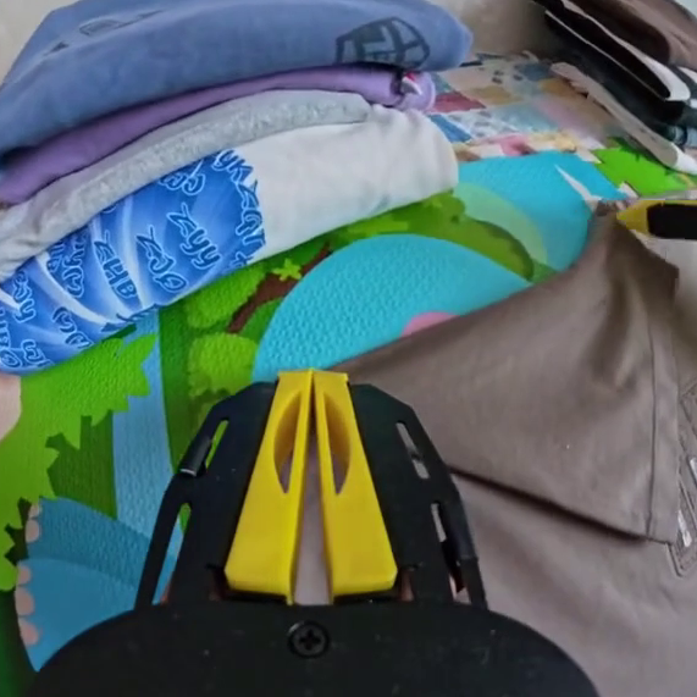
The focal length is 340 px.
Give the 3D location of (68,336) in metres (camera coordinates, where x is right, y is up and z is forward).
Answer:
(-0.180, 0.010, 0.177)

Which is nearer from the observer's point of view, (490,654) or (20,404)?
(490,654)

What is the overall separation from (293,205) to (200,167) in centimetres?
6.2

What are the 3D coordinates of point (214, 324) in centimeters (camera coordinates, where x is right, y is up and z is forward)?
(-9.1, 1.7, 22.1)

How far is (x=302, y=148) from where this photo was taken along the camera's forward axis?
19.4 cm

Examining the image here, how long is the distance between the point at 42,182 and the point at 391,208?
26.1 cm

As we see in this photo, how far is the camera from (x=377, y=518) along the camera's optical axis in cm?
7.0

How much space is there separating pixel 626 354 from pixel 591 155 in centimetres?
27.7

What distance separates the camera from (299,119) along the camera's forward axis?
0.625ft

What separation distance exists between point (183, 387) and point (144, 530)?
9.1cm

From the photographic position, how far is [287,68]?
6.54 inches

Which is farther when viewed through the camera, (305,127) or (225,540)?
(305,127)

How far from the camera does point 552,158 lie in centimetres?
30.0

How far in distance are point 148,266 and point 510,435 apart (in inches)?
8.99

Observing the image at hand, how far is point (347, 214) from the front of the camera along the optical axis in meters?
0.220

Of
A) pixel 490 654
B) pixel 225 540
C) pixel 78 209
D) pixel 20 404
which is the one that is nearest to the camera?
pixel 490 654

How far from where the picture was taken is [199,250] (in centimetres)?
18.9

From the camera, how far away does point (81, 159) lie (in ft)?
0.561

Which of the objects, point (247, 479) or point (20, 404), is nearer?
point (247, 479)

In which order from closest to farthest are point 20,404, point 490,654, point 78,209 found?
point 490,654
point 78,209
point 20,404

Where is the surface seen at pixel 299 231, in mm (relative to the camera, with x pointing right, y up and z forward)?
(-31, 76, 214)

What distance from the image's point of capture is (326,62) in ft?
0.550
